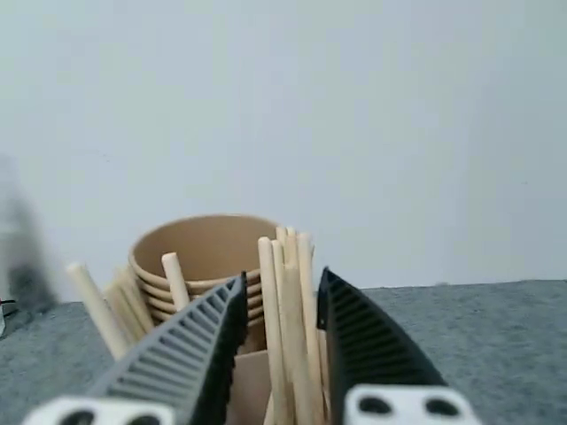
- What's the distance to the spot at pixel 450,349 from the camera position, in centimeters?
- Somewhere near 31.8 cm.
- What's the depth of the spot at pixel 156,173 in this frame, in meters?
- Somewhere near 0.429 m.
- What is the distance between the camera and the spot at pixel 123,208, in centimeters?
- Depth: 44.2 cm.
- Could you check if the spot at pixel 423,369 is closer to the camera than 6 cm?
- No.
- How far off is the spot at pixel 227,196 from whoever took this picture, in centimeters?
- Looks like 44.7 cm.
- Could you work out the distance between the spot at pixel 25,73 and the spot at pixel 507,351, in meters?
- That's roughly 0.485 m.
